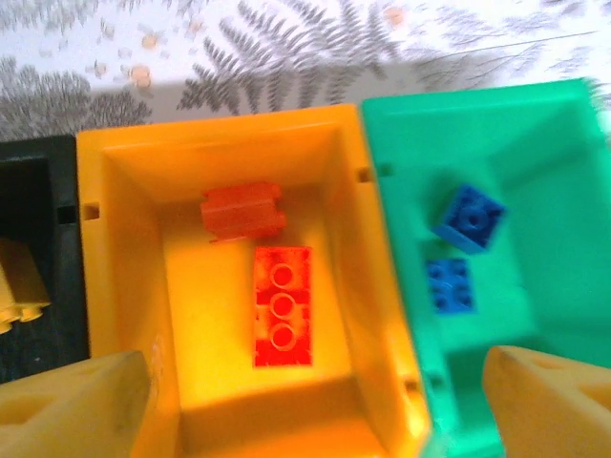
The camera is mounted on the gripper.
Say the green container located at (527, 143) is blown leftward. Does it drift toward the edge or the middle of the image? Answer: the middle
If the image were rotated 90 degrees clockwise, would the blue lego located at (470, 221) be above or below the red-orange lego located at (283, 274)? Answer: below
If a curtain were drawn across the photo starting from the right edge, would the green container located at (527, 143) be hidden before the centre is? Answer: yes
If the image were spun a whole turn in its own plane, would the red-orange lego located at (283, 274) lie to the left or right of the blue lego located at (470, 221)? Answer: left
